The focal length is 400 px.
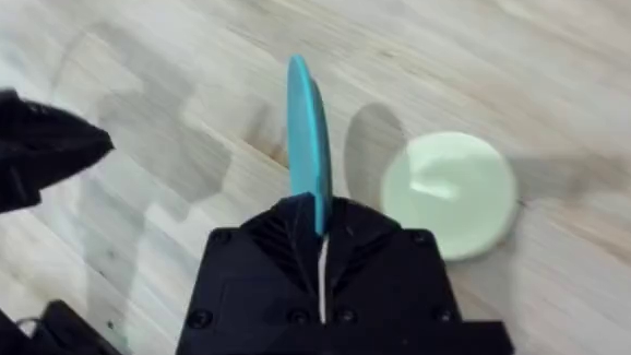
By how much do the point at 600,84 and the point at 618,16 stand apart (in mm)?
56

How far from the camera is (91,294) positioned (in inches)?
18.76

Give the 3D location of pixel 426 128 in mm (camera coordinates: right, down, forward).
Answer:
(103, -46, 370)

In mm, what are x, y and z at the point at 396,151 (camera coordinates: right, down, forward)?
(77, -25, 378)

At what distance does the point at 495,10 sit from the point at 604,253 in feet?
0.748

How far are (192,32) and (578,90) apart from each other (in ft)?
1.258

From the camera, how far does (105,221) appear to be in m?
0.473

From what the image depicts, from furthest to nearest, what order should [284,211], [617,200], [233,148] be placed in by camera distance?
[233,148], [617,200], [284,211]

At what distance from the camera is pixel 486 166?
348mm

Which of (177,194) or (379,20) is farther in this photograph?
(177,194)

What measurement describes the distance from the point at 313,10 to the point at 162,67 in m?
0.185

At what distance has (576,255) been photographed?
1.098 ft

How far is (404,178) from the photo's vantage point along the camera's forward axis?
37.0cm

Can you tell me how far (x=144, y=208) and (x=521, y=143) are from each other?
39.6 centimetres

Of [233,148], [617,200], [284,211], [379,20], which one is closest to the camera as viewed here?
[284,211]

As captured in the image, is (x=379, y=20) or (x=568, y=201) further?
(x=379, y=20)

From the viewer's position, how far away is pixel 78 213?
484mm

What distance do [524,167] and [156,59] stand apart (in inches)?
15.73

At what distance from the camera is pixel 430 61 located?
369 mm

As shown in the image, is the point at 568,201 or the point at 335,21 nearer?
the point at 568,201

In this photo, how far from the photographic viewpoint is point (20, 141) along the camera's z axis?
23.7cm

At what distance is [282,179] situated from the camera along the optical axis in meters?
0.410

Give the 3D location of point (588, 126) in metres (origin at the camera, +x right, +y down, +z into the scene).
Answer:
(0.229, -0.043, 0.332)
